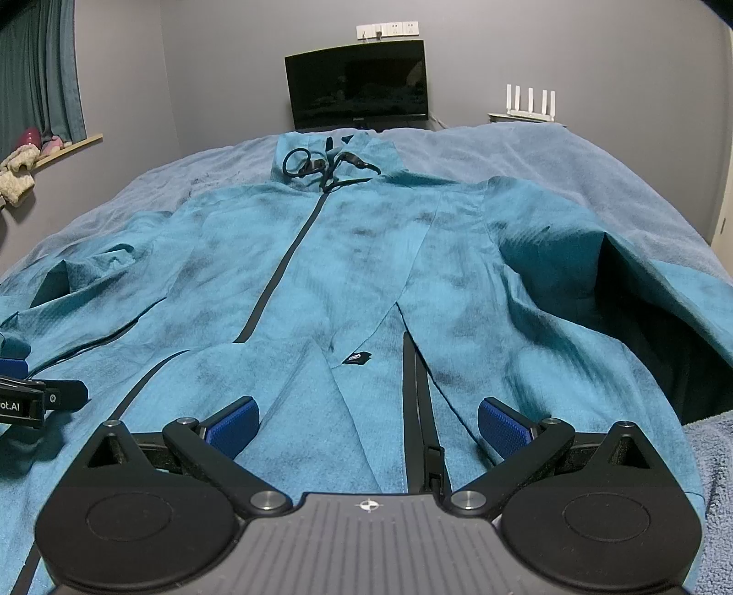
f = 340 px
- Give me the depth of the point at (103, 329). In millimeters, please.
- Somewhere near 359 millimeters.
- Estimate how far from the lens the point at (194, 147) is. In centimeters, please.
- It's roughly 238.0 centimeters from the lens.
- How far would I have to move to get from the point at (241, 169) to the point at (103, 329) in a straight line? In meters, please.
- 0.732 meters
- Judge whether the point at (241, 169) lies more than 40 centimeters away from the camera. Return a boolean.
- true
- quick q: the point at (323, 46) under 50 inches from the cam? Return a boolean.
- false
